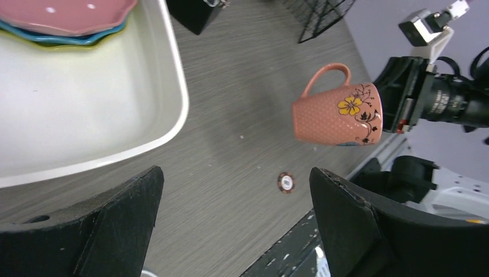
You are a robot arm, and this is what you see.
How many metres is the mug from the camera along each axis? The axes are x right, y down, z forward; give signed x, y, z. (0.111, -0.029, 0.298)
